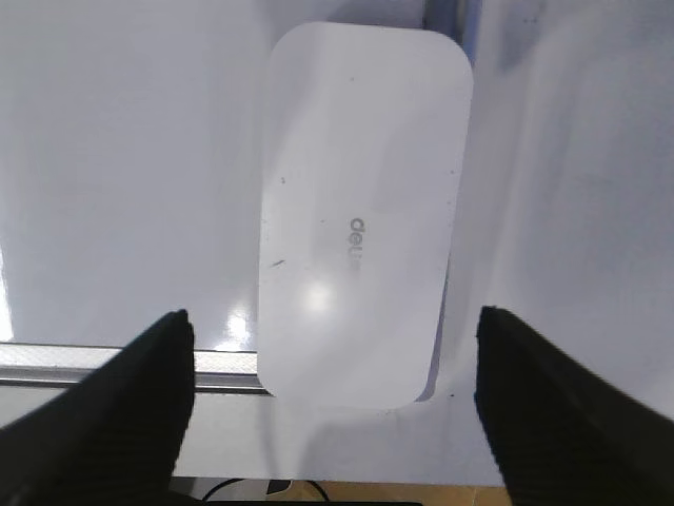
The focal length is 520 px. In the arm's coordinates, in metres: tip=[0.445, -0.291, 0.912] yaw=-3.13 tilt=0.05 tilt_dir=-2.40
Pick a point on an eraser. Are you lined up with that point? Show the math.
Eraser: at (363, 211)
Where the gripper would land: (326, 252)
Error right in the picture ≈ 0.012 m
Error up in the picture ≈ 0.014 m
Picture right, in the arm's axes = (cos(yaw), sin(yaw)) = (cos(-3.13), sin(-3.13)) = (-1.000, -0.012)
Picture up, in the arm's axes = (-sin(yaw), cos(yaw)) = (0.012, -1.000)
Move = error right × picture right + error up × picture up = 0.012 × (-1.000, -0.012) + 0.014 × (0.012, -1.000) = (-0.012, -0.014) m
New position = tip + move = (0.445, -0.291) + (-0.012, -0.014) = (0.433, -0.305) m
Length of the move = √((-0.012)² + (-0.014)²) = 0.018 m
Lined up (within 0.02 m)? 0.018 < 0.02, so yes
